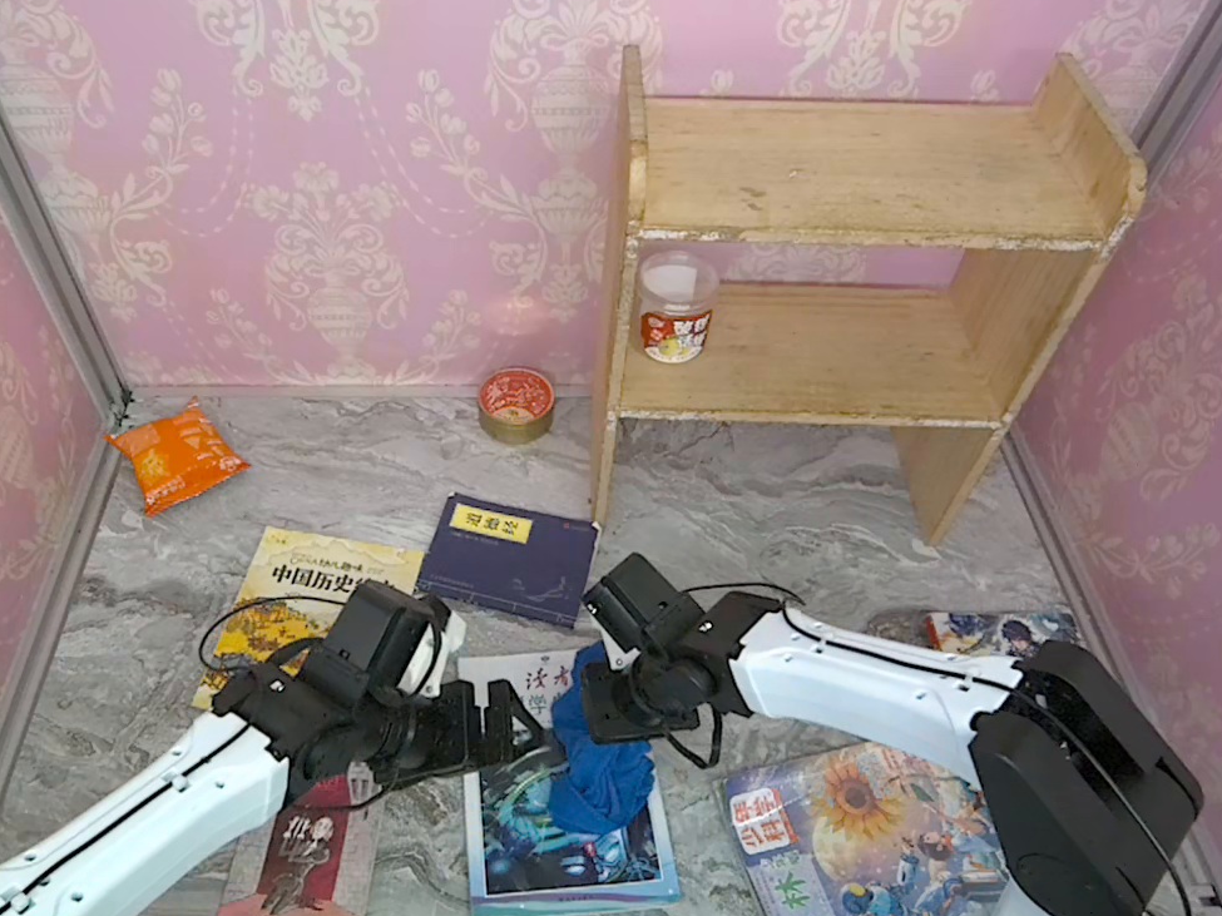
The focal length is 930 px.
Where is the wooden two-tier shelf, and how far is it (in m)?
(1032, 194), 0.791 m
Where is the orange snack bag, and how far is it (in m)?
(177, 458), 1.117 m
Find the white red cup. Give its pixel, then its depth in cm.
(678, 291), 94.5 cm
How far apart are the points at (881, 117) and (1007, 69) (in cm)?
18.0
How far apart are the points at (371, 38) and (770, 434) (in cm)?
66.3
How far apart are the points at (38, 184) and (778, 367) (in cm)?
83.7
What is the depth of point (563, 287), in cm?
114.6
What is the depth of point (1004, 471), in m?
1.16
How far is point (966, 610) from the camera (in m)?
1.00
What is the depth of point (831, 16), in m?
0.90
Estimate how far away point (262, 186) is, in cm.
104.6
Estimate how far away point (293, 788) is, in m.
0.58
